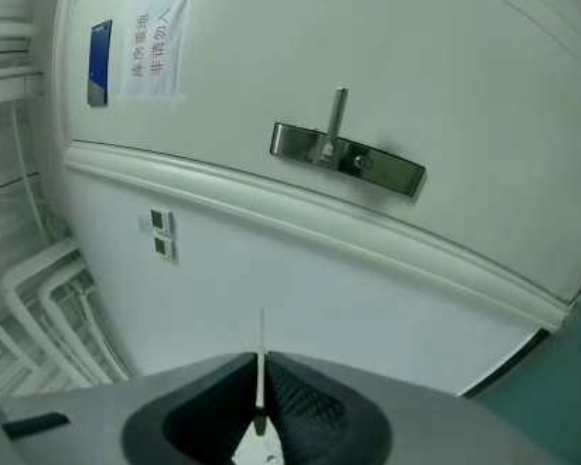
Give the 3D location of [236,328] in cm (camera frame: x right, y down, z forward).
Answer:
(-20.9, 38.4, 78.1)

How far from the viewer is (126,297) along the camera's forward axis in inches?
37.36

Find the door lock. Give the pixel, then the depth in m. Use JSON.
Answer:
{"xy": [347, 159], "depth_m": 0.435}

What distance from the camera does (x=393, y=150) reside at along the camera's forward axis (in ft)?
1.36

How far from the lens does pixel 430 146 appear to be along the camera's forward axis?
1.286ft

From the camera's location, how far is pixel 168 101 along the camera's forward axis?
1.505 ft

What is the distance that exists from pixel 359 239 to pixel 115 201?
855mm

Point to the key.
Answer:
(263, 339)

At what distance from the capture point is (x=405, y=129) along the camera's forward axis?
15.39 inches

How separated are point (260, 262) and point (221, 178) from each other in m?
0.26

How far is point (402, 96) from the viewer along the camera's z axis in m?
0.37

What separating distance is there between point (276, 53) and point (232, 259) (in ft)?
1.79

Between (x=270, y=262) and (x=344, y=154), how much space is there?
1.125ft

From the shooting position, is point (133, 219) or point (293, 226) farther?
point (133, 219)

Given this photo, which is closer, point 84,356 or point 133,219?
point 133,219

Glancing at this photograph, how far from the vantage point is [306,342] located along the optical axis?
0.71 meters

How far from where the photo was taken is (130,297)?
0.93 metres

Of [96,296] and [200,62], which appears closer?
[200,62]

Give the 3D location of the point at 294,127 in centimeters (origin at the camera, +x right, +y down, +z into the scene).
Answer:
(1.2, -22.1, 43.2)
